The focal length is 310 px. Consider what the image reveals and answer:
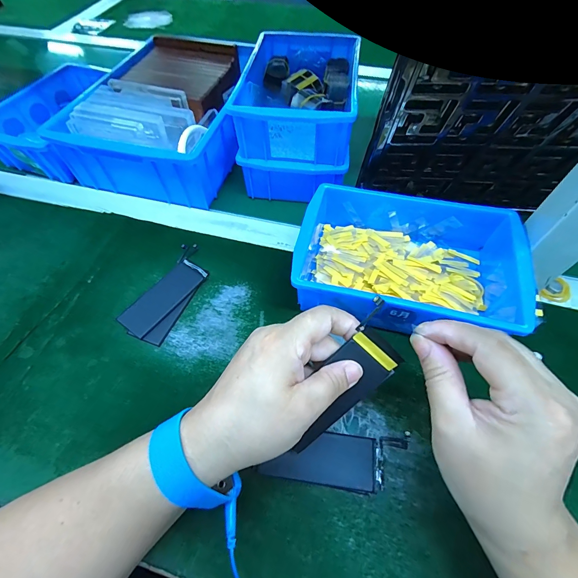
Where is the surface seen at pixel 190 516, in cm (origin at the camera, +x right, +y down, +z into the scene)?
(-7.3, 16.9, 23.2)

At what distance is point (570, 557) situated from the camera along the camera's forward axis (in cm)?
14.8

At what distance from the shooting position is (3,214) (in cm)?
41.5

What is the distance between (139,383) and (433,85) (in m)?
0.35

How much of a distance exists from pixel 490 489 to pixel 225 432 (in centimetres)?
13.2

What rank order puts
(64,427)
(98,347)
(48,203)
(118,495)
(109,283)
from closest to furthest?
(118,495)
(64,427)
(98,347)
(109,283)
(48,203)

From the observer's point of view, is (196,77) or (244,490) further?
(196,77)

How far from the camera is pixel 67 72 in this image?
20.45 inches

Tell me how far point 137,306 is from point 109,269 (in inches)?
2.65

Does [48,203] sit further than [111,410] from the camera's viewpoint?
Yes

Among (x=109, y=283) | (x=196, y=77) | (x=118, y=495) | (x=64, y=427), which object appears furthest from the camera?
(x=196, y=77)

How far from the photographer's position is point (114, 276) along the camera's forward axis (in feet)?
1.14

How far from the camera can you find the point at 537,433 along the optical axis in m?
0.14

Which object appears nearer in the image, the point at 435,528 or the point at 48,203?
the point at 435,528

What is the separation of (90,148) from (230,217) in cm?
17.1

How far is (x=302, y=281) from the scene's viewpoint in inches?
10.72

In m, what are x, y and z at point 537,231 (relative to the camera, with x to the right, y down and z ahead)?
(0.220, -0.051, 0.277)

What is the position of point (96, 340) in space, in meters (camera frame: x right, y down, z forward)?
(-0.189, 0.051, 0.307)

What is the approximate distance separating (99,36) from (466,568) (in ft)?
3.68

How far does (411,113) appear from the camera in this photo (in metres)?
0.26

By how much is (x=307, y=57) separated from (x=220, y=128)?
168 millimetres

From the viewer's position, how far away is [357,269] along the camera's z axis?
0.32 meters

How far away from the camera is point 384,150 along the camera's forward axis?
0.30 meters
